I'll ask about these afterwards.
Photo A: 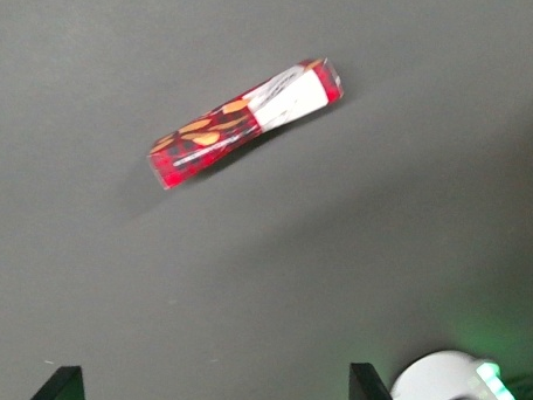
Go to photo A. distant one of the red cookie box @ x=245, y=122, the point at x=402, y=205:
the point at x=402, y=205
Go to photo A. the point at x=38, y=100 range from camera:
53.7 centimetres
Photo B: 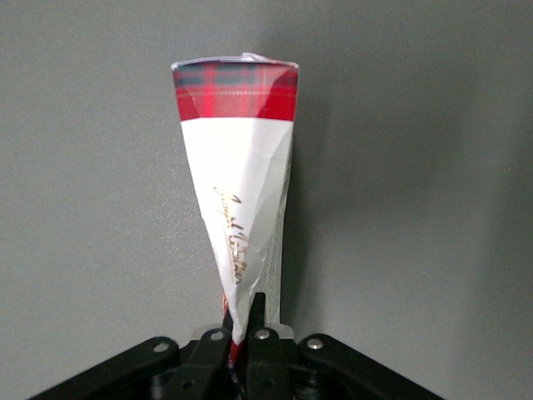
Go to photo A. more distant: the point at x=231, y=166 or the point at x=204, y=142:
the point at x=231, y=166
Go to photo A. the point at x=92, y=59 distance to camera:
53.2 centimetres
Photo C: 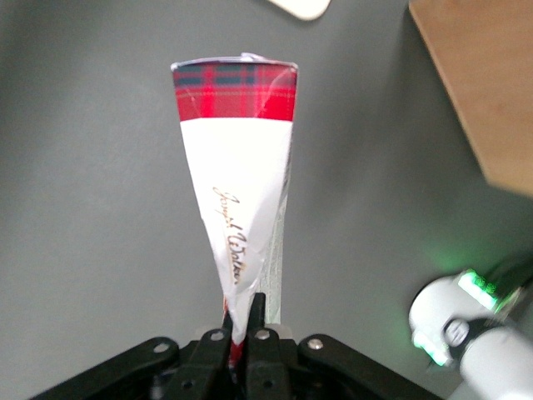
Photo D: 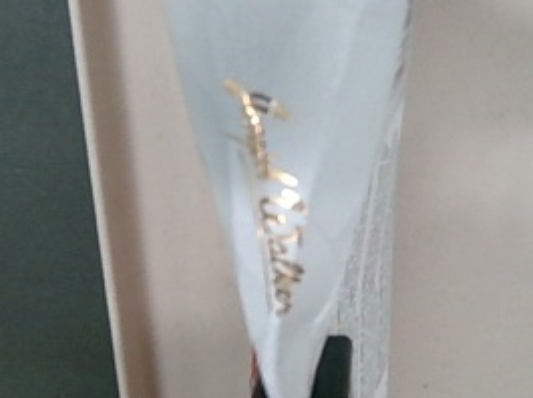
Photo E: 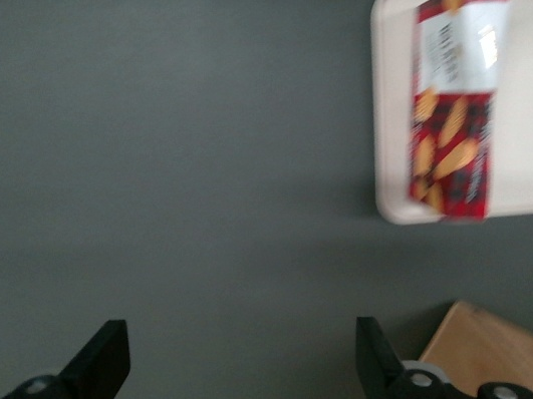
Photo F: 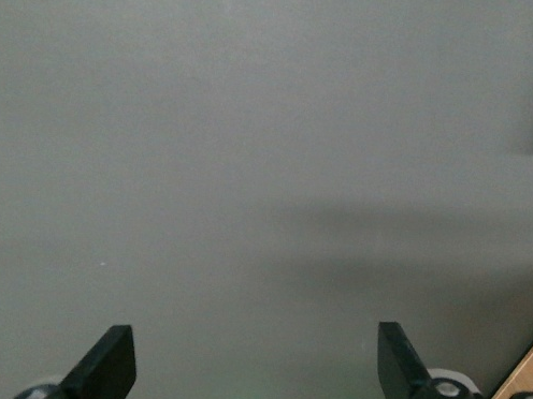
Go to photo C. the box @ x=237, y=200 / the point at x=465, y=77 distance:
51.7 centimetres
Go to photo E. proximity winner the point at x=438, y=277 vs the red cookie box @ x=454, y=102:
the red cookie box @ x=454, y=102
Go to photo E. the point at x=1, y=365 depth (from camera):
52.9 centimetres
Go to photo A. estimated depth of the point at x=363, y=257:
63.8 centimetres
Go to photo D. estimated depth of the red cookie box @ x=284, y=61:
11.5 centimetres
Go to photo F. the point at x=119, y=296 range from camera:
60.9 centimetres
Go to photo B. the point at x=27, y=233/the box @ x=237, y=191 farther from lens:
the point at x=27, y=233
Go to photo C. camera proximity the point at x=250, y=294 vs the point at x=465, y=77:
the point at x=250, y=294
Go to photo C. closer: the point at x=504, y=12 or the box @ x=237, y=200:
the box @ x=237, y=200
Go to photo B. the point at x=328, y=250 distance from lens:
22.1 centimetres
